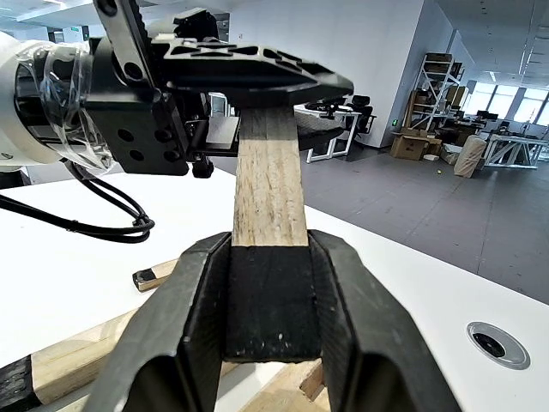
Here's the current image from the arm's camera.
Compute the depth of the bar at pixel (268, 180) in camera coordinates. About 111 mm.
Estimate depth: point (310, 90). About 122 mm.
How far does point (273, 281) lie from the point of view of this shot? About 86 mm.
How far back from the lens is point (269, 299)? About 83 mm.
